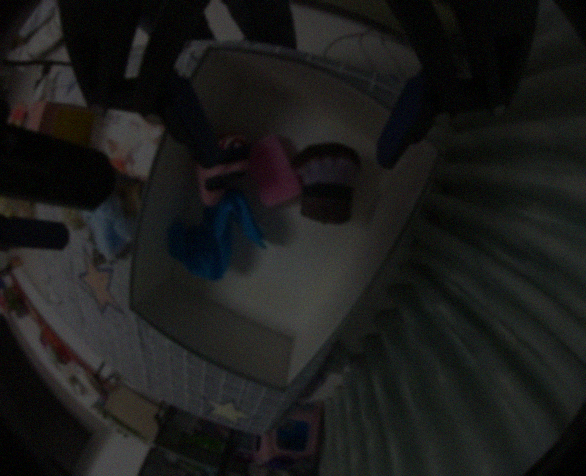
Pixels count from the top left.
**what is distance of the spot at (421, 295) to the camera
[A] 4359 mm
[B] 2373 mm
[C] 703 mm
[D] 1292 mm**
[C]

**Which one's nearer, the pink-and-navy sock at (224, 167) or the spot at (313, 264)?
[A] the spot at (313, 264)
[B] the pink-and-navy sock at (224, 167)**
[B]

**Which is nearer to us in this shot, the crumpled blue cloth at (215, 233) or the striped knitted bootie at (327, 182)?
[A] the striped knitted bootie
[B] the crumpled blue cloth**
[A]

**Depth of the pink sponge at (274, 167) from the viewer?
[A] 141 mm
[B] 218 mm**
[B]

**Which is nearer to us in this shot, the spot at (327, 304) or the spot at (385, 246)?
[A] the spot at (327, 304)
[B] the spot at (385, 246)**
[B]

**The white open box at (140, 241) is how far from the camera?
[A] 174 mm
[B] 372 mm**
[A]

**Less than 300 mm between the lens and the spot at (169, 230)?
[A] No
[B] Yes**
[B]

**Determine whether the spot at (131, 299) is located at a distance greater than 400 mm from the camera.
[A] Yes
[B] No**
[B]

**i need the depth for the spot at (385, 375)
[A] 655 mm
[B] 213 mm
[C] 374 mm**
[A]

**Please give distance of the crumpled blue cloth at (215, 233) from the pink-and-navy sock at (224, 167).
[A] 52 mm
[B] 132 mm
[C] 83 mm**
[C]

